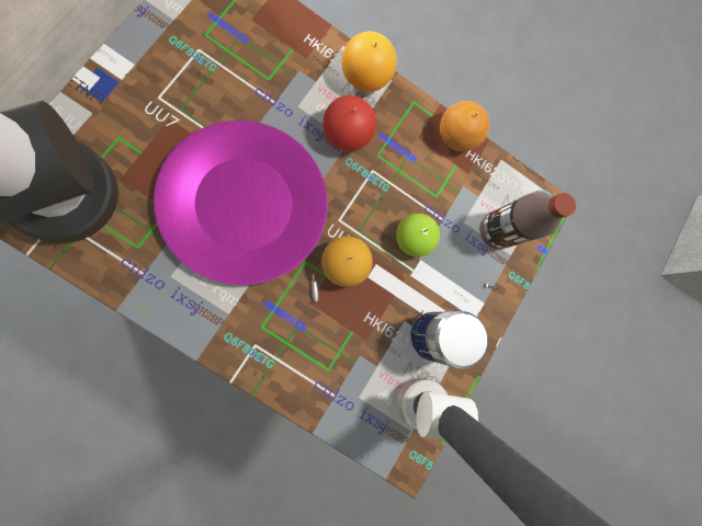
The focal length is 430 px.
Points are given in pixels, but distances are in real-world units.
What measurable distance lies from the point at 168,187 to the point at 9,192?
19.2cm

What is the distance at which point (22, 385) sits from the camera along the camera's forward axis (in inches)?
44.54

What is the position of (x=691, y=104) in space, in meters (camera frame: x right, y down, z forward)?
(1.322, -0.615, 1.653)

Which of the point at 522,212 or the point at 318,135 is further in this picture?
the point at 318,135

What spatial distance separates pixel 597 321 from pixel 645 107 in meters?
0.847

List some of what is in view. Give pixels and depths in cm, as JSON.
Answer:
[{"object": "plate", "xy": [240, 202], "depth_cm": 62.6}, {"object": "bottle", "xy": [525, 219], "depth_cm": 57.5}, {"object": "can", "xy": [450, 338], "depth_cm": 54.7}]

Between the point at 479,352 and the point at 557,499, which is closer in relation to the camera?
the point at 557,499

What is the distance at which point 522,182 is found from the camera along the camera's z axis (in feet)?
2.359

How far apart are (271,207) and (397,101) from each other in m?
0.274

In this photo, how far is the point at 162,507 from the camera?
3.787 ft

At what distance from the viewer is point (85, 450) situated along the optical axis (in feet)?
3.734

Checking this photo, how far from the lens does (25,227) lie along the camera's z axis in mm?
543

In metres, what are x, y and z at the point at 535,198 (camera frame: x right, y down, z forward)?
(0.248, -0.086, 0.571)

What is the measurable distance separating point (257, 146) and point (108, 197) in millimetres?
214

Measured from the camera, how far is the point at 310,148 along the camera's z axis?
660mm

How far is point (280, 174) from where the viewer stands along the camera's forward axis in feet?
2.106

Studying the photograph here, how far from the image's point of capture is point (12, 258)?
116.5 cm

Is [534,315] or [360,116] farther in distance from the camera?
[534,315]
